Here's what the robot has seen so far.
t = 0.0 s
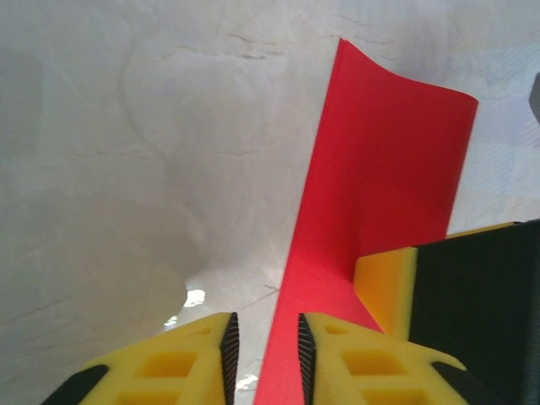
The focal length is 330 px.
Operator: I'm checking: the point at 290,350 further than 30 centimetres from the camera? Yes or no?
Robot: No
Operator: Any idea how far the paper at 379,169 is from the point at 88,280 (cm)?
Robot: Roughly 12.3 centimetres
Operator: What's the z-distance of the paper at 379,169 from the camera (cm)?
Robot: Roughly 15.0 centimetres
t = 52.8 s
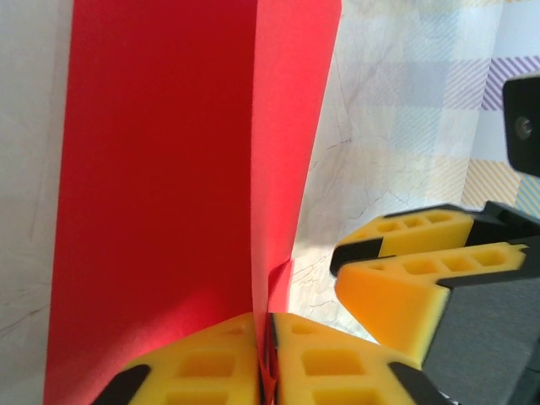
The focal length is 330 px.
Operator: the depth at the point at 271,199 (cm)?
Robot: Roughly 12.3 centimetres
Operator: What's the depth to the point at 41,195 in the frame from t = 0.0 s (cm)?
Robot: Roughly 6.8 centimetres
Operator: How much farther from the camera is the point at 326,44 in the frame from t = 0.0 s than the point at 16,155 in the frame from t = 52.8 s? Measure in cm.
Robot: 5.2 centimetres
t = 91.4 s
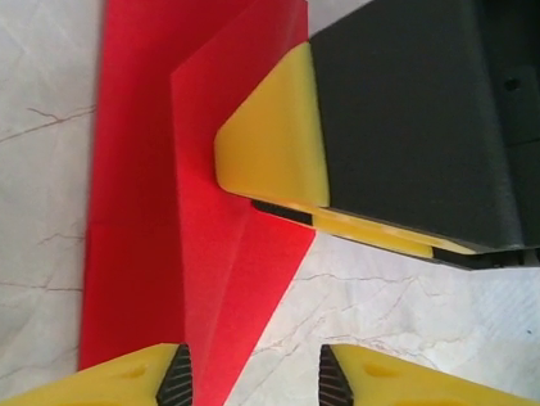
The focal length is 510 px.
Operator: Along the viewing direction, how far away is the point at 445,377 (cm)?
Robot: Roughly 7.6 centimetres
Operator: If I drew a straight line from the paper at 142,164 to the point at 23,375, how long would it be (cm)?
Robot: Roughly 5.8 centimetres
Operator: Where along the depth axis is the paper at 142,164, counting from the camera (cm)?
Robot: Roughly 13.5 centimetres
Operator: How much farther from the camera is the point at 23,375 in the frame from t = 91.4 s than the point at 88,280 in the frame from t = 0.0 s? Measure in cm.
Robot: 3.2 centimetres
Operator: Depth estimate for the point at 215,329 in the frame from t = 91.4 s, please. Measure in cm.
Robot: Roughly 15.3 centimetres
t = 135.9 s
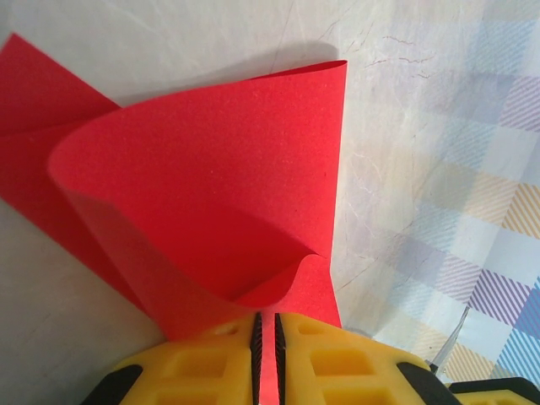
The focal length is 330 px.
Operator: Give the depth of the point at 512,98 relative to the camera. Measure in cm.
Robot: Roughly 26.2 centimetres
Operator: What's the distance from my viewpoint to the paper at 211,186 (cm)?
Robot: Roughly 7.0 centimetres
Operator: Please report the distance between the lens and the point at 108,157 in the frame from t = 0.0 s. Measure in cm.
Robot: Roughly 7.5 centimetres
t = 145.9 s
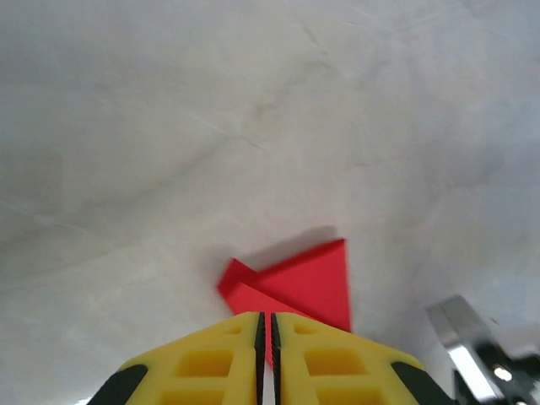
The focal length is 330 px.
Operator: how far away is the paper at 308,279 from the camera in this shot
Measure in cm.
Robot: Roughly 17.4 centimetres
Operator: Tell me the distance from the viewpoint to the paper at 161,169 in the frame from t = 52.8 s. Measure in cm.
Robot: Roughly 7.9 centimetres
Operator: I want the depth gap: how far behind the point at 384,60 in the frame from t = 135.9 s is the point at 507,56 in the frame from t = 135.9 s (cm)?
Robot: Roughly 10.5 centimetres
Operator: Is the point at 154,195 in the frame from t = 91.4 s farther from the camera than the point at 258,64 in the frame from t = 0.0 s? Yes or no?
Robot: Yes
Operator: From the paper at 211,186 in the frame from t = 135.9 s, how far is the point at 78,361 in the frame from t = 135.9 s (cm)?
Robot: Roughly 4.1 centimetres
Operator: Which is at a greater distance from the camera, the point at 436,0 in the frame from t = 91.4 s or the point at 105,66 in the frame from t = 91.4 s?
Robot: The point at 105,66 in the frame from t = 91.4 s
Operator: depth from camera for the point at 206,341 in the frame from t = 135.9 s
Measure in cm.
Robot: Roughly 7.1 centimetres
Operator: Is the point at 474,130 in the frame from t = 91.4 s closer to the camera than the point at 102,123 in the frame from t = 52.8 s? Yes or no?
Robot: No
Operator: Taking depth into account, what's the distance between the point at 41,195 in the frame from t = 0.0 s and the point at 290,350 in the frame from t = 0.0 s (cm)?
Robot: Roughly 10.8 centimetres
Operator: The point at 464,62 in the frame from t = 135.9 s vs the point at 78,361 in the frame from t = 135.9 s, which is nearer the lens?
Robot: The point at 78,361 in the frame from t = 135.9 s
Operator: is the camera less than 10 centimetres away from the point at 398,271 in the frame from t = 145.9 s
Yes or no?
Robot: No
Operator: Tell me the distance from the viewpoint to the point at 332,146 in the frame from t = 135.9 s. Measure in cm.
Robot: Roughly 9.4 centimetres
